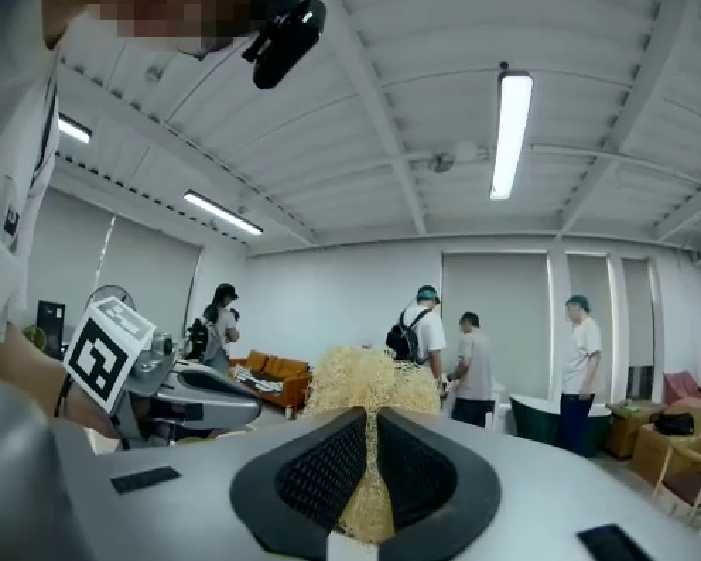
Input: How far is the sponge located at (361, 380) from where the picture was taken? Tell me briefly.
Output: 0.4 feet.
Input: Find the real distance, not the image one, between the sponge located at (361, 380) and the surface at (267, 208). Tell me briefly.
Output: ~10.3 feet
Input: Based on this photo, what's the distance between the surface at (397, 294) and the surface at (253, 173)? Tell me briefly.
Output: Roughly 7.9 feet.
Input: Determine whether the surface at (253, 173) is positioned farther from the camera than the surface at (298, 205). Write 1 for yes and 0 for no.
Output: 0
Input: Depth of the surface at (264, 379) from the viewer? Tell me briefly.
Output: About 9.6 feet.
Input: 4 feet — is the surface at (225, 209) closer than that to the camera? Write 1 for yes and 0 for no.
Output: 0
Input: please estimate depth for the surface at (397, 294)
Tell me briefly.
Output: 9.8 feet, roughly.
